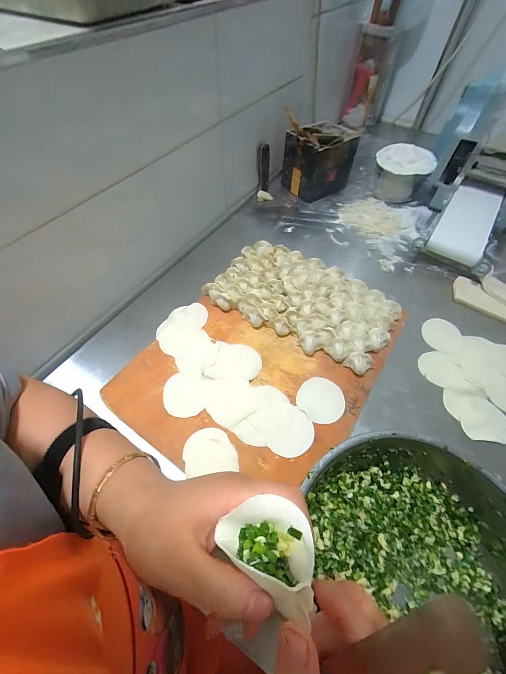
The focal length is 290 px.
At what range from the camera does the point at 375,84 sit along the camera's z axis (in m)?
0.945

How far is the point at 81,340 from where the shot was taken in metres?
0.531

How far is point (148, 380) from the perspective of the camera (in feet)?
1.572

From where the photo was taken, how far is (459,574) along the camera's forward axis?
344mm

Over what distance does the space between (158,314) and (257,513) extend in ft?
1.501

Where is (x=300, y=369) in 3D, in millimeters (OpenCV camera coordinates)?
(82, 57, 493)

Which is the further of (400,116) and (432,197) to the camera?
(400,116)

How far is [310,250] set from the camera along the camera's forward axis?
0.696 meters

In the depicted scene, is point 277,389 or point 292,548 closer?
point 292,548

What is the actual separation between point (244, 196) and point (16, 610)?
2.682 ft

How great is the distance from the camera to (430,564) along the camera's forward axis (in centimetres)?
35.2

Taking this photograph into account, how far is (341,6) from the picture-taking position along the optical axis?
735 millimetres

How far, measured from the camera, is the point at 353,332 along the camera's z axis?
506 mm

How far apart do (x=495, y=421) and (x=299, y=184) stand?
68.1 centimetres

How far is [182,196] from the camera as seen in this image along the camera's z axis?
575 millimetres

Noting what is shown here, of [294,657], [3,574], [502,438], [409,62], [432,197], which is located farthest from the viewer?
[409,62]

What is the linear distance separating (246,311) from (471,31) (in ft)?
3.833

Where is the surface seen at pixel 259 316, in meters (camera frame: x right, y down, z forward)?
(0.013, -0.037, 0.525)

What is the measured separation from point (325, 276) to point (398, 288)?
0.169 metres

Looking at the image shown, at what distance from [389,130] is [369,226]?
0.673 meters

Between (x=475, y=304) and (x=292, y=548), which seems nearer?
(x=292, y=548)

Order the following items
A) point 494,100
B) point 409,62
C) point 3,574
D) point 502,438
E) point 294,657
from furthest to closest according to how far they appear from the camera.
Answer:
point 409,62 → point 494,100 → point 502,438 → point 3,574 → point 294,657

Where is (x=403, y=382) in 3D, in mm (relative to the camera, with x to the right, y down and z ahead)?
(259, 78, 494)
